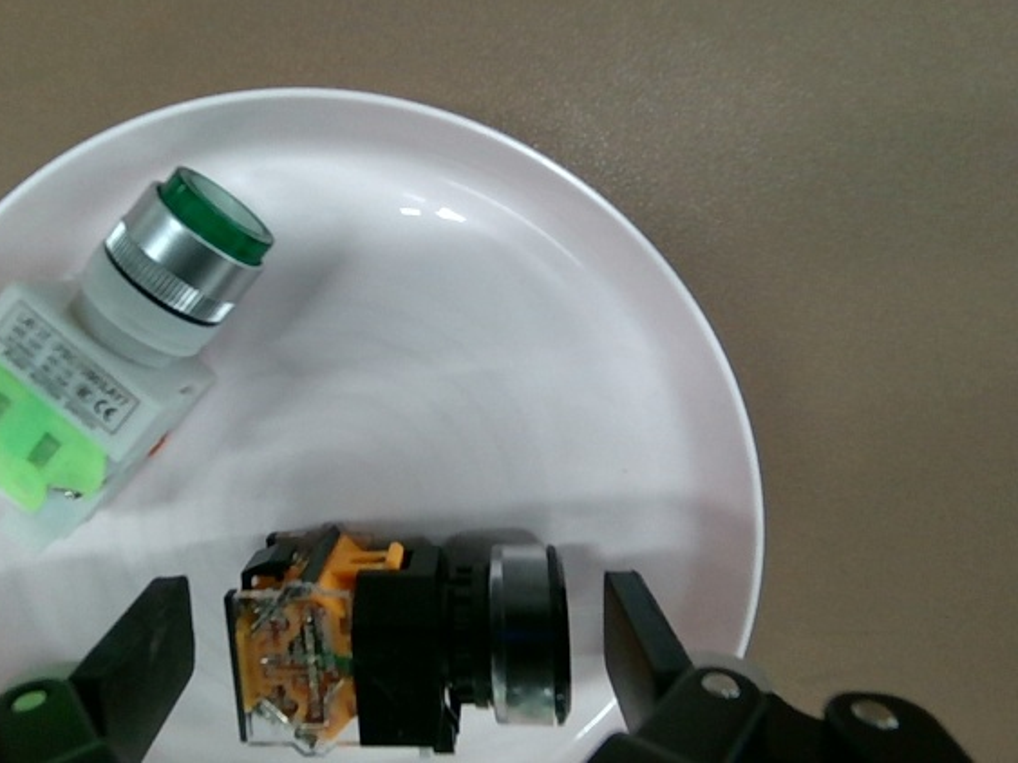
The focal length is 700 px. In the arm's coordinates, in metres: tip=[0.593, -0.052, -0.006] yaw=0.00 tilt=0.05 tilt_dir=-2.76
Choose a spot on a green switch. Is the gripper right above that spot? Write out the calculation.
Green switch: pixel (85, 366)
Going straight down, the gripper lands at: (397, 586)
Error right in the picture: about -0.053 m
Error up in the picture: about 0.058 m
Picture right, in the arm's axes = (cos(yaw), sin(yaw)) = (cos(0.00), sin(0.00)) = (1.000, 0.000)
Picture up, in the arm's axes = (-sin(yaw), cos(yaw)) = (0.000, 1.000)
Move = error right * picture right + error up * picture up = -0.053 * (1.000, 0.000) + 0.058 * (0.000, 1.000) = (-0.053, 0.058) m
New position = tip + move = (0.593, -0.052) + (-0.053, 0.058) = (0.540, 0.006) m
Distance to move = sqrt((-0.053)^2 + 0.058^2) = 0.079 m
Lined up (within 0.02 m)? 0.079 >= 0.02, so no
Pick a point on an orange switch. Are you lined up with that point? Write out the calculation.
Orange switch: pixel (386, 635)
Going straight down, the gripper lands at: (397, 586)
Error right in the picture: about 0.001 m
Error up in the picture: about 0.005 m (as if seen from straight overhead; perspective puts the point's pixel below the landing spot)
Picture right, in the arm's axes = (cos(yaw), sin(yaw)) = (cos(0.00), sin(0.00)) = (1.000, 0.000)
Picture up, in the arm's axes = (-sin(yaw), cos(yaw)) = (0.000, 1.000)
Move = error right * picture right + error up * picture up = 0.001 * (1.000, 0.000) + 0.005 * (0.000, 1.000) = (0.001, 0.005) m
New position = tip + move = (0.593, -0.052) + (0.001, 0.005) = (0.594, -0.047) m
Distance to move = sqrt(0.001^2 + 0.005^2) = 0.005 m
Lined up (within 0.02 m)? 0.005 < 0.02, so yes
